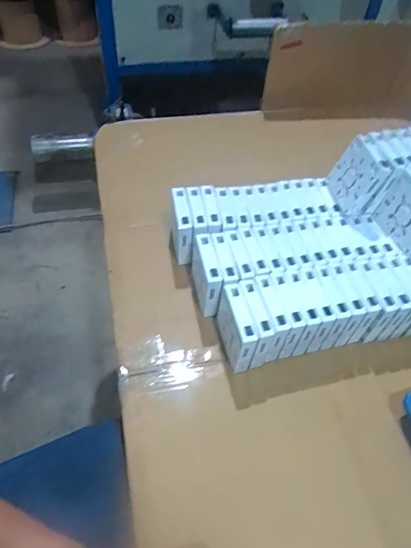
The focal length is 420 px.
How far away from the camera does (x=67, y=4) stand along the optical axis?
93.08 inches

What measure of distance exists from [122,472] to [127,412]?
7.4 centimetres

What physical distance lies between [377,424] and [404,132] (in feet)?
1.373

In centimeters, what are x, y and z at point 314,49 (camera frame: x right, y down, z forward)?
(22.9, -47.0, 87.3)

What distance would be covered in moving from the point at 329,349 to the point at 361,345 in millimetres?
47

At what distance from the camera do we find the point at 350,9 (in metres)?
1.535

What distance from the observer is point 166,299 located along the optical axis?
0.644 metres

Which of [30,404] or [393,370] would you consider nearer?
[393,370]

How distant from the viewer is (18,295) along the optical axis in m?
1.480

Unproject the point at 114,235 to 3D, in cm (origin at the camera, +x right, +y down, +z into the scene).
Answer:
(-15.5, -6.6, 70.7)

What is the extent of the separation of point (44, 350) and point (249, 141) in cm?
95.2

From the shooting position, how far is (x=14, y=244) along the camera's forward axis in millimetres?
1645

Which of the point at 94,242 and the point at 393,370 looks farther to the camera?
the point at 94,242

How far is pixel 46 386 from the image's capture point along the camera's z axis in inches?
51.50

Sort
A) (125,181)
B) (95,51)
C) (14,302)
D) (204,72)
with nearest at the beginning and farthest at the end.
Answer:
1. (125,181)
2. (14,302)
3. (204,72)
4. (95,51)

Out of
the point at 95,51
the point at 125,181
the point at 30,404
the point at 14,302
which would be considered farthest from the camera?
the point at 95,51

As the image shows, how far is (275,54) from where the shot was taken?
89.7cm

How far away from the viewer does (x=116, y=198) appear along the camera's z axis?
0.807 metres

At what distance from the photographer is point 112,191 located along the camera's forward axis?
805 millimetres

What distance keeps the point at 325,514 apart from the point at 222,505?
0.135 metres

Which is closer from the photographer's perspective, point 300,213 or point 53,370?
point 300,213

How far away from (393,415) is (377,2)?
4.938 feet

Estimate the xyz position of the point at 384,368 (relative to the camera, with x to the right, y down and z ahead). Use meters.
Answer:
(0.243, 0.128, 0.566)
